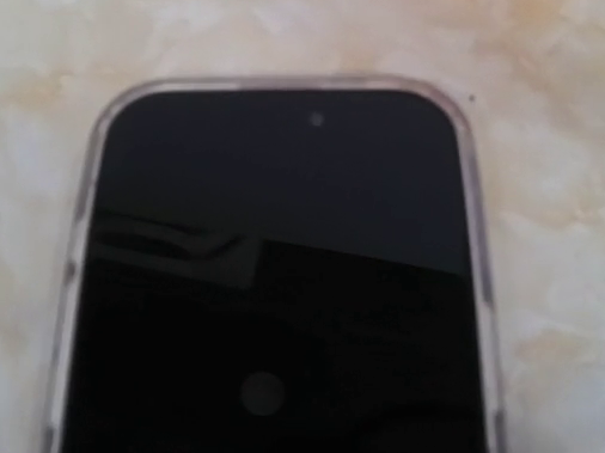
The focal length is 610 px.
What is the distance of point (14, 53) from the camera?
0.141 m

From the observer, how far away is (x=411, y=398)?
0.334 feet

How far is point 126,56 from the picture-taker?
0.459 ft

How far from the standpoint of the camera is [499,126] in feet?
0.429

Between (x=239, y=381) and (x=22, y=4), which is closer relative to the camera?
(x=239, y=381)

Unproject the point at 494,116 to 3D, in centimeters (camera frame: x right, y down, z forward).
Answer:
(4.3, -2.4, 13.2)

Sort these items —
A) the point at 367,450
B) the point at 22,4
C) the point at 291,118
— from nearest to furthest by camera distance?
1. the point at 367,450
2. the point at 291,118
3. the point at 22,4

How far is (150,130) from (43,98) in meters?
0.034

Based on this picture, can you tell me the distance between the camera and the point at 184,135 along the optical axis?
122 mm

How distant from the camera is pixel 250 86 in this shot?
13.6cm

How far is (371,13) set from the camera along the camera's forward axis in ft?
0.475

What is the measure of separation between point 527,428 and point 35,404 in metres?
0.090

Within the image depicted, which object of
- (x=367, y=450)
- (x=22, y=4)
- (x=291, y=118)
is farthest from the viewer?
(x=22, y=4)

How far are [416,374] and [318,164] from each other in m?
0.044

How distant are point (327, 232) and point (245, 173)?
0.020 m

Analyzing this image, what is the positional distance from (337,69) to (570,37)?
6.1 centimetres

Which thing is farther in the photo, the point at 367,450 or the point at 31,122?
the point at 31,122

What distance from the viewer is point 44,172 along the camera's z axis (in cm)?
12.7

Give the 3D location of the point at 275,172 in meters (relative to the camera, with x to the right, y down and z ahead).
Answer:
(-0.005, -0.010, 0.118)

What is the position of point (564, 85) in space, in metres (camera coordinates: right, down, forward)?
(0.062, -0.033, 0.136)

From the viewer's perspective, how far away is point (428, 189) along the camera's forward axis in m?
0.117

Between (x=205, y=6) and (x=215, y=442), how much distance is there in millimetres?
103

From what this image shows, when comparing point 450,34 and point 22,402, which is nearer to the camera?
point 22,402
